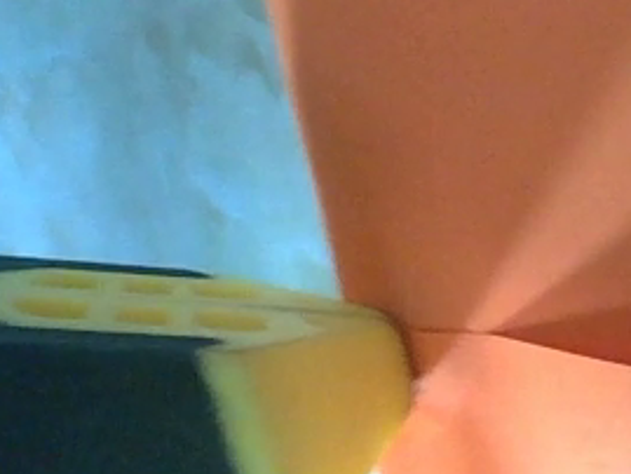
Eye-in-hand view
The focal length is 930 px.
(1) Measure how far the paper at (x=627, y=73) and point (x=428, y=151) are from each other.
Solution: 1.4 inches
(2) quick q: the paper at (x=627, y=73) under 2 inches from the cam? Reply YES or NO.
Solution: NO
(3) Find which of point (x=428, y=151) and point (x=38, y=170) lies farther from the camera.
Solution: point (x=38, y=170)
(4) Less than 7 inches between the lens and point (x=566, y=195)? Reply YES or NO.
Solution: YES
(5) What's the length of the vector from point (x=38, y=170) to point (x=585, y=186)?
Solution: 7.1 inches
